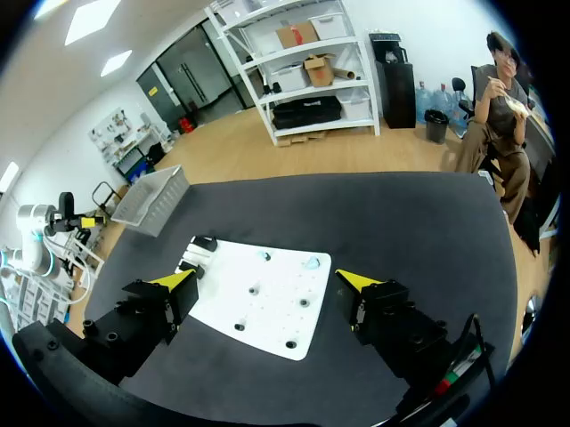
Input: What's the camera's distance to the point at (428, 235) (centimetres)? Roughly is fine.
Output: I'd estimate 22 cm.
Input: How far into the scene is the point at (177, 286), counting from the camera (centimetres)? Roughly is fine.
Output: The depth is 9 cm.
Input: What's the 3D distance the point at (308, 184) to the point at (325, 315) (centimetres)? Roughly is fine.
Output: Roughly 26 cm in a straight line.
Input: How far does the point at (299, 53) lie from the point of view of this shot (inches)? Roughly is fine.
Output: The point at (299, 53) sits about 57 in away.
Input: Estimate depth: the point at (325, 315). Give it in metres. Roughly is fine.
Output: The camera is 0.21 m from the point at (325, 315).
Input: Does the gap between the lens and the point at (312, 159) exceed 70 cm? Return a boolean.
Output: True
